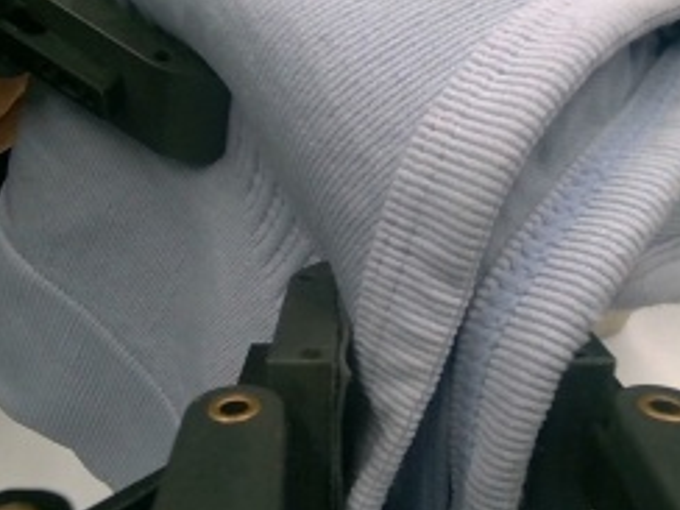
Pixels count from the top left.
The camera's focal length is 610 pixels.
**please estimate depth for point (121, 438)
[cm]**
Its depth is about 15.8 cm.

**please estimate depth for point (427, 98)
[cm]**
Its depth is about 7.3 cm.

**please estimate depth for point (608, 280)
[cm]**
Its depth is about 6.9 cm.

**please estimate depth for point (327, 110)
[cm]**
Its depth is about 9.4 cm.

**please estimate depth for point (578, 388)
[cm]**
Its depth is about 7.1 cm.

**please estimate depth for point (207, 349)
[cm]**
Its depth is about 13.1 cm.

